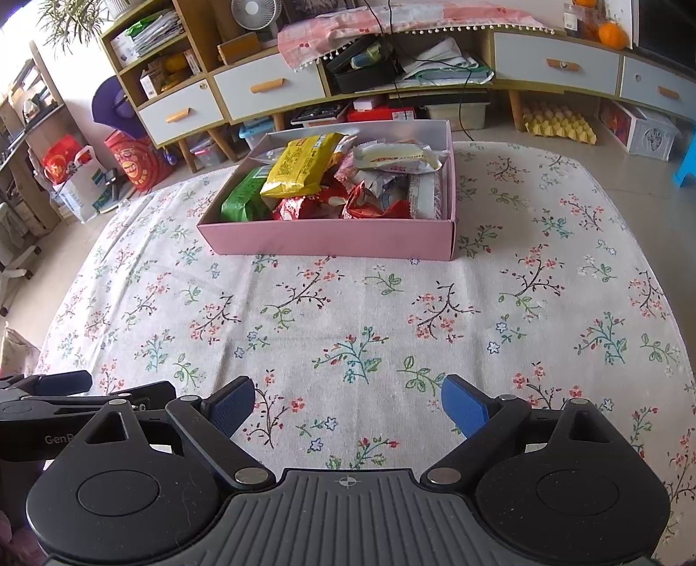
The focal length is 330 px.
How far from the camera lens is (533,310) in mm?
227

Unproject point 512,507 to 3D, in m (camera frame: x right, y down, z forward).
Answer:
(0.029, 0.038, 0.042)

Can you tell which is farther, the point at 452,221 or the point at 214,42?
the point at 214,42

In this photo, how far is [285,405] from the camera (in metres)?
0.226

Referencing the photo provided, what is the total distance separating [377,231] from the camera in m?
0.269

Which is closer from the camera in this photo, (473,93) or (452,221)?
(452,221)

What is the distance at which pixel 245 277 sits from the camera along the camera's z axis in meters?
0.316

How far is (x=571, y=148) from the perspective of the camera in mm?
872

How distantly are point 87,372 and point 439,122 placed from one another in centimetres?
45.5

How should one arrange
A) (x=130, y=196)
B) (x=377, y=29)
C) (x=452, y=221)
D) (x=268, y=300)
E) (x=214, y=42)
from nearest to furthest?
(x=452, y=221), (x=268, y=300), (x=377, y=29), (x=214, y=42), (x=130, y=196)

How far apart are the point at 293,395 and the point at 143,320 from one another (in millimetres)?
212

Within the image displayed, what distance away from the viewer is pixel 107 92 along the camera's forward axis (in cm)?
94.3

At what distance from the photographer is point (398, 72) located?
2.933 ft

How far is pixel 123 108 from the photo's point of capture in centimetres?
101.0

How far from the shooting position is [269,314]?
0.282 metres

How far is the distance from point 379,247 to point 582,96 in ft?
4.562

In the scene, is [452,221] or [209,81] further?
[209,81]

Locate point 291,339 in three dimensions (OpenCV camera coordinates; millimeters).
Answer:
(-46, 45, 261)

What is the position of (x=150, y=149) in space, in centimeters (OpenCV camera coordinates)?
(-92.5, -64.0, 125.0)

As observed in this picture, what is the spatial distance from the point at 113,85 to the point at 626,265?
167.9 cm

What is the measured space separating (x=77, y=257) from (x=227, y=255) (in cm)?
155.0

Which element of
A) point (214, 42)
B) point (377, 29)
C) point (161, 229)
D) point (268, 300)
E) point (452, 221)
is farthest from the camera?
point (214, 42)

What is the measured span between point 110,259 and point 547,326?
568 mm
